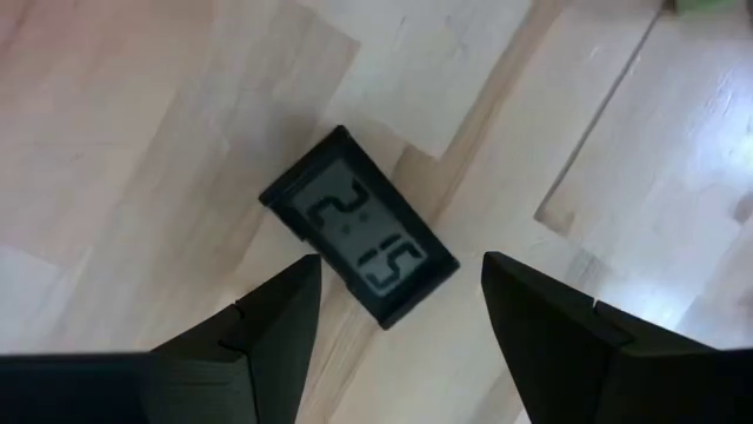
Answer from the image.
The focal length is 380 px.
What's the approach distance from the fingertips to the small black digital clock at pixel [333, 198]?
0.017 m from the fingertips.
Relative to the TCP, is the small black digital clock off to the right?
nope
